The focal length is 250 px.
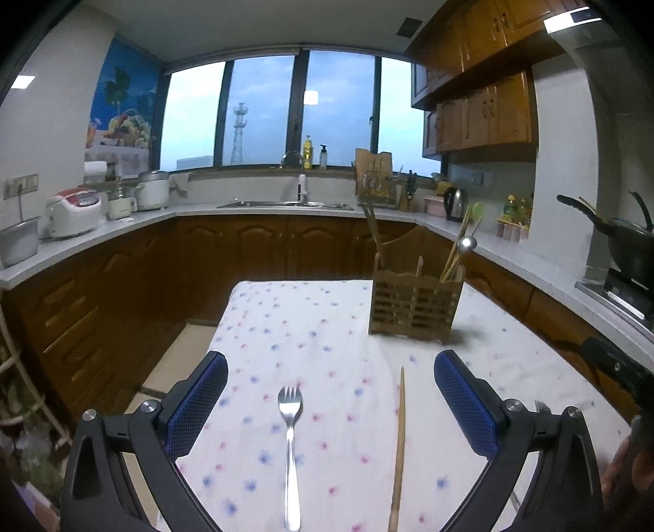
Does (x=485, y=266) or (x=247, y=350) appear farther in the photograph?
(x=485, y=266)

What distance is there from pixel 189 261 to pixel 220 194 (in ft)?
2.15

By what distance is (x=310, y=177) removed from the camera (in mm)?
1703

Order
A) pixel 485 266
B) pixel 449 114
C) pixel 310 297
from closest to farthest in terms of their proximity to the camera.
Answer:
pixel 310 297 < pixel 485 266 < pixel 449 114

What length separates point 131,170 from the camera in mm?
1375

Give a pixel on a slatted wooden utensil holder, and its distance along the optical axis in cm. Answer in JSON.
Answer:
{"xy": [415, 305], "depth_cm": 37.8}

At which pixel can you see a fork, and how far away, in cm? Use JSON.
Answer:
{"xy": [289, 442], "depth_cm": 21.4}

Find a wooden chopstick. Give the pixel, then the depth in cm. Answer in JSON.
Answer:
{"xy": [399, 450], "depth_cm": 20.7}

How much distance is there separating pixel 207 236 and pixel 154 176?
2.194ft

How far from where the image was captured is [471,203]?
5.076ft

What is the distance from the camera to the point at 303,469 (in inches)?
7.32

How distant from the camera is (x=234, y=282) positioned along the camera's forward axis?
4.519ft

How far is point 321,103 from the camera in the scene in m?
1.67

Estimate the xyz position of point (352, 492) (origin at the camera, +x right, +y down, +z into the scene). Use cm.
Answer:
(1.9, 18.9, 16.3)

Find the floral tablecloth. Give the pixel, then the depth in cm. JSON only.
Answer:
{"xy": [319, 327], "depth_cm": 42.4}

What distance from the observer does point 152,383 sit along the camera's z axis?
0.94 meters

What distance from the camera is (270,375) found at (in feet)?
1.00

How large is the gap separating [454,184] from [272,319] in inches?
76.26

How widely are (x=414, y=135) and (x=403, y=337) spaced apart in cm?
196.7

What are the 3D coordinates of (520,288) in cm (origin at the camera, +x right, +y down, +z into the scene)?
(51.2, 2.5, 54.1)

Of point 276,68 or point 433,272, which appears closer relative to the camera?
point 433,272
